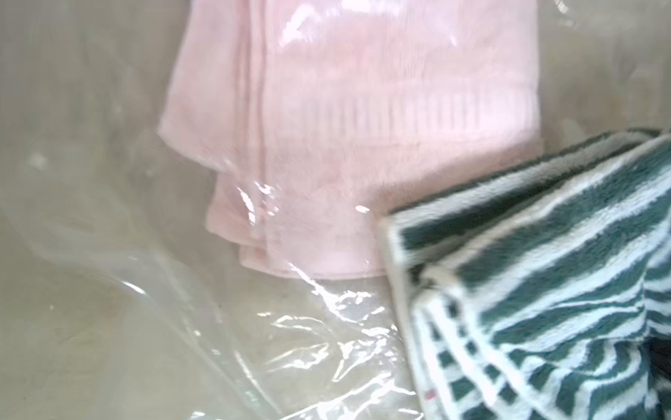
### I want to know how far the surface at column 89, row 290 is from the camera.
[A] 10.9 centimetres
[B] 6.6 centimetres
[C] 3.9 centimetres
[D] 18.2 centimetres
[D]

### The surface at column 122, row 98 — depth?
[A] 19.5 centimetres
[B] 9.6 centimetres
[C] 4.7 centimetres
[A]

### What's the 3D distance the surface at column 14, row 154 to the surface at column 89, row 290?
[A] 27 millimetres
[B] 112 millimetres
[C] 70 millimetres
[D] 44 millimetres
[C]

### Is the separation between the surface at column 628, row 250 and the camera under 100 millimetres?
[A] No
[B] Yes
[A]

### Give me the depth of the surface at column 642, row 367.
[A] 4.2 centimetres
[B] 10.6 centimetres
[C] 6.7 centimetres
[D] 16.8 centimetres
[D]

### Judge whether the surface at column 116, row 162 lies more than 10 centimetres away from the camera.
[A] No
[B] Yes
[B]

